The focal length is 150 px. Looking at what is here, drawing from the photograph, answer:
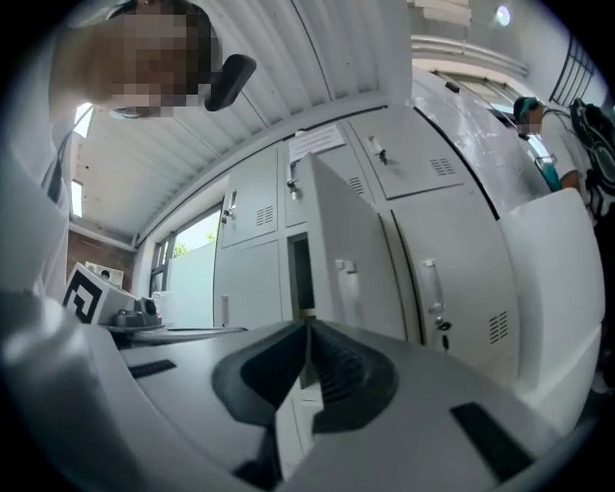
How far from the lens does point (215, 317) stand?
45.2cm

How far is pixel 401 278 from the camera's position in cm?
28.8

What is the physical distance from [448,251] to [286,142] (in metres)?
0.711

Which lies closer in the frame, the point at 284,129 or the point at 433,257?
the point at 433,257

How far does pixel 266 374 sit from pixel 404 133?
0.660 m

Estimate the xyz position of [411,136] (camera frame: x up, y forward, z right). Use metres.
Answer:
(0.371, 0.371, 0.349)

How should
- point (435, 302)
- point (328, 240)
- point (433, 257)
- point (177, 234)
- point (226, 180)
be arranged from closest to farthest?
1. point (328, 240)
2. point (435, 302)
3. point (433, 257)
4. point (226, 180)
5. point (177, 234)

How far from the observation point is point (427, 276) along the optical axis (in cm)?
26.5

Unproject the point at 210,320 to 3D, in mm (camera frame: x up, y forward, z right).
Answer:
(-882, 1478, -1149)

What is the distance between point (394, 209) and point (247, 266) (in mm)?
456

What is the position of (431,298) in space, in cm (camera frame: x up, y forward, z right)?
(-11.1, 24.9, 26.0)

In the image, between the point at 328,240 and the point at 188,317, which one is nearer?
the point at 328,240

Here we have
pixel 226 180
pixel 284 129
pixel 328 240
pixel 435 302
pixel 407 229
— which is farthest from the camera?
pixel 226 180

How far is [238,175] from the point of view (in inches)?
25.49

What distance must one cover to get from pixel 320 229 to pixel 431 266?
29.1cm

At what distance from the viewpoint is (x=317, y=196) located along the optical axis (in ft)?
0.504

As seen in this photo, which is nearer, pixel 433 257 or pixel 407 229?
pixel 433 257

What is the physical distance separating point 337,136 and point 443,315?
63.8 cm

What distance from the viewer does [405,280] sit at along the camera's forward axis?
11.19 inches

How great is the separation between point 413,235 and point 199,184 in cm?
232.8

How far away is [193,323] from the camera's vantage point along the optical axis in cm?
157.4

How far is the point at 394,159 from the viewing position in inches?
14.63

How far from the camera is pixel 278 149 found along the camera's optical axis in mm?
590
